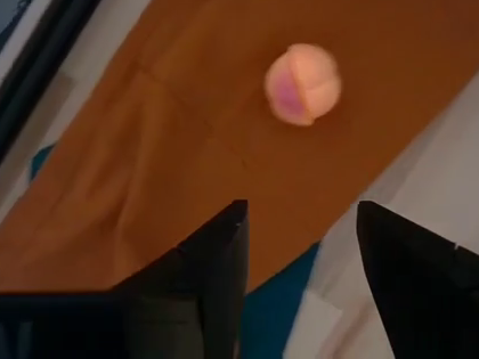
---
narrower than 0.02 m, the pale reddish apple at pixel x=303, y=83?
no
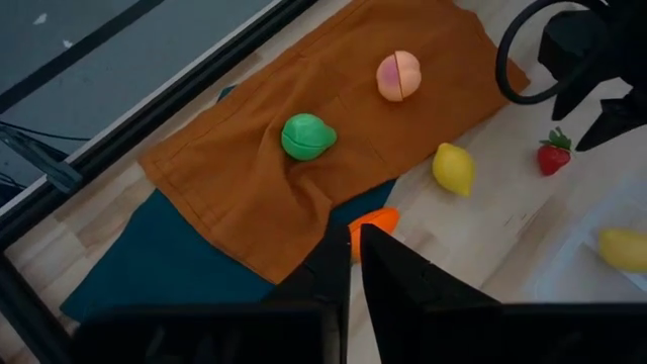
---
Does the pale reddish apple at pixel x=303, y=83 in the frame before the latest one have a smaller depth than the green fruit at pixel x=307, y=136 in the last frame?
yes
